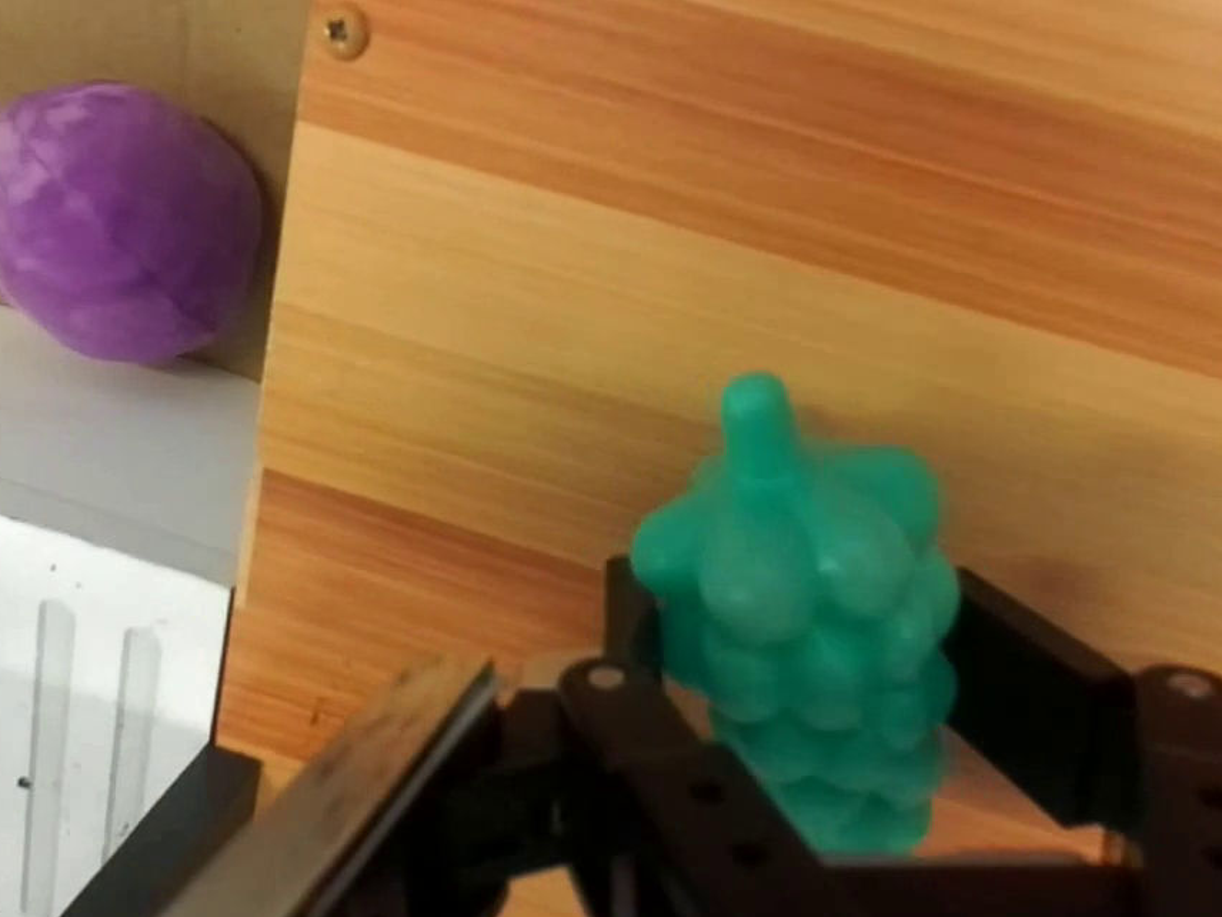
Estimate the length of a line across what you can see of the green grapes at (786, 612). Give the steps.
Actual size ≈ 4.0 cm
Opposite edges: (661, 609), (952, 618)
Size in the image = √((952 - 661)² + (618 - 609)²) = 291 px
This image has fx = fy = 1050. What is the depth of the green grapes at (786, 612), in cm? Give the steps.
Depth = focal length · actual size / size in the image = 1050 · 4.0 / 291 = 14.4 cm
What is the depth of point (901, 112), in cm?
15.2
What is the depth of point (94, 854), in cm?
22.7
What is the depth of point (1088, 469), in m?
0.166
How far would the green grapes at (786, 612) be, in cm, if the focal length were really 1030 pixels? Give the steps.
Depth = focal length · actual size / size in the image = 1030 · 4.0 / 291 = 14.2 cm
